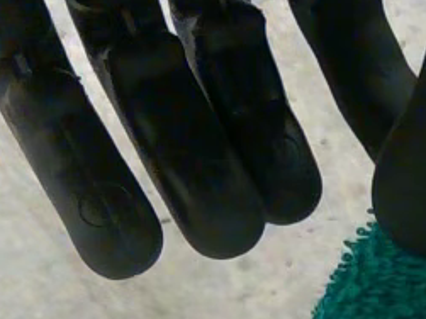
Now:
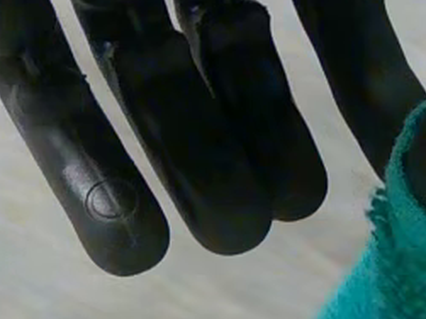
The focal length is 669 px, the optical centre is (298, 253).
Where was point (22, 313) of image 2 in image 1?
out of view
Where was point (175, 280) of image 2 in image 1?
out of view
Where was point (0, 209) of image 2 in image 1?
out of view
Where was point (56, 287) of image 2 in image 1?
out of view
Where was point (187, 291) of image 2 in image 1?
out of view
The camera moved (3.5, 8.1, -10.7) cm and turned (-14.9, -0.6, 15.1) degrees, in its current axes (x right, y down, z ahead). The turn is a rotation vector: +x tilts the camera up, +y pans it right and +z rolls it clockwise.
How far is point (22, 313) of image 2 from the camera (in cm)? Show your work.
In image 1: out of view, so can't triangulate
Estimated depth ~ 62.4 cm
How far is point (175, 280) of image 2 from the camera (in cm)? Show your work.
In image 1: out of view, so can't triangulate
Estimated depth ~ 65.5 cm
